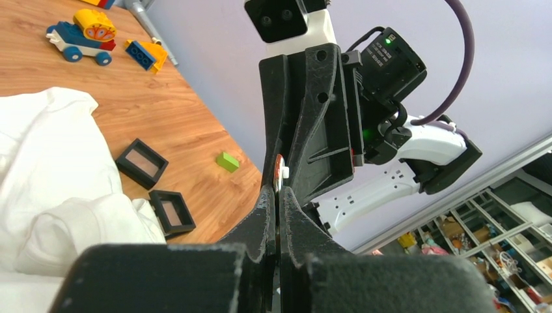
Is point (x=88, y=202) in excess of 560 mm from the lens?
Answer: no
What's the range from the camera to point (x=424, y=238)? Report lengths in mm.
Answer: I'd estimate 5162 mm.
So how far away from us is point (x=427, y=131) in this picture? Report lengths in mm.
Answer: Approximately 429 mm.
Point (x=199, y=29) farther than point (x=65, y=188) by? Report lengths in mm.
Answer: That's about 478 mm.
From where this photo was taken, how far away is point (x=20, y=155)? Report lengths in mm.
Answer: Its depth is about 335 mm.
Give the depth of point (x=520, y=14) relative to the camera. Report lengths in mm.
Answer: Around 653 mm.
